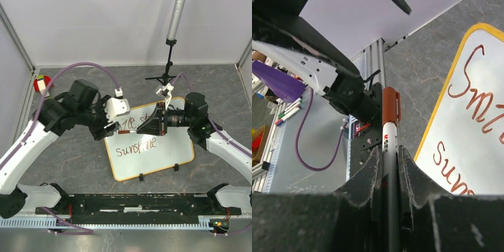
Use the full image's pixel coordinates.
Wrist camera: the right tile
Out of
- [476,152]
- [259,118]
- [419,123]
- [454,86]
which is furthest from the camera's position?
[259,118]

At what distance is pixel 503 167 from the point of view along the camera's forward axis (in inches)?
7.66

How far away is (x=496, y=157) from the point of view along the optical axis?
0.666 ft

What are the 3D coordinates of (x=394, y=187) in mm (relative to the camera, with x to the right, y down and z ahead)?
(7, 25, 92)

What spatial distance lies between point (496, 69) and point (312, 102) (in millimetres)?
738

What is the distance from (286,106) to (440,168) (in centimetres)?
85.9

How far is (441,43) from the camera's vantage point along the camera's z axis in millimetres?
556

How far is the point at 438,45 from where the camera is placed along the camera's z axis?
0.556m

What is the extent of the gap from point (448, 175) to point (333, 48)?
0.195 m

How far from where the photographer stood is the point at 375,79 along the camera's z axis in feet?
2.179

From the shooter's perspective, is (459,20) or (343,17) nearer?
(459,20)

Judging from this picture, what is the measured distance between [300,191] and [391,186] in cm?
60.3

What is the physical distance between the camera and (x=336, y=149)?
614mm

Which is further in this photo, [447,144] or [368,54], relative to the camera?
[368,54]

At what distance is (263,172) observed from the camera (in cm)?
82.0

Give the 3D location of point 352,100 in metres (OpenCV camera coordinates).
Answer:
(-0.054, -0.055, 0.489)

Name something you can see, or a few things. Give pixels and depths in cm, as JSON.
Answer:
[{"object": "marker", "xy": [390, 137], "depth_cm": 15.4}]

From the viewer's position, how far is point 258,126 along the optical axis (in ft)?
11.384
